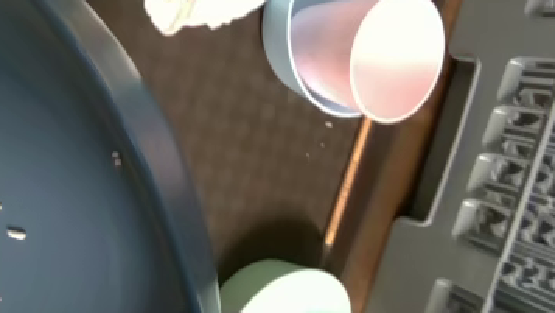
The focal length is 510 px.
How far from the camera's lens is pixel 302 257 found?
0.424m

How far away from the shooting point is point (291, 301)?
41.6cm

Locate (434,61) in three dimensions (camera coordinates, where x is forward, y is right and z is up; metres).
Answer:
(0.330, 0.095, 0.059)

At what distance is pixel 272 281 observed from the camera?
1.151 feet

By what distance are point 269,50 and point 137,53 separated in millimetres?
89

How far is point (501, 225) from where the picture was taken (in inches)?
16.59

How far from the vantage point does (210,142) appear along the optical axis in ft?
1.141

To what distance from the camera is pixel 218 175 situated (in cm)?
35.7

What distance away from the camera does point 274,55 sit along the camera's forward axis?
1.111ft

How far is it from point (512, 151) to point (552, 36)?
91 mm

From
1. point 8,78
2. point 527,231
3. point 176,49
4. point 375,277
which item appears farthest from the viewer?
point 527,231

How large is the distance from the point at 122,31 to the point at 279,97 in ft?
0.416

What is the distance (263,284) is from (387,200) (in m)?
0.169

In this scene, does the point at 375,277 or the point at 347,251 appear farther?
the point at 375,277

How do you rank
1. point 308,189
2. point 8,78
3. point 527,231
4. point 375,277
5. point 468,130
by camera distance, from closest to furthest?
point 8,78
point 308,189
point 468,130
point 375,277
point 527,231

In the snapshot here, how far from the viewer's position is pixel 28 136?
0.359 ft

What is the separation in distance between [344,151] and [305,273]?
0.108 m

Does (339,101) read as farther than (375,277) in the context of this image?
No

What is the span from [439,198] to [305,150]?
0.135 meters

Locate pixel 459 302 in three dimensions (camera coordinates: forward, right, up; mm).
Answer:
(432, 145, -119)

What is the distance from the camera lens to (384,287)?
47.9 cm

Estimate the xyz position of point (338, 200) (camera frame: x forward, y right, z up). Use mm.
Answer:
(430, 48, -36)
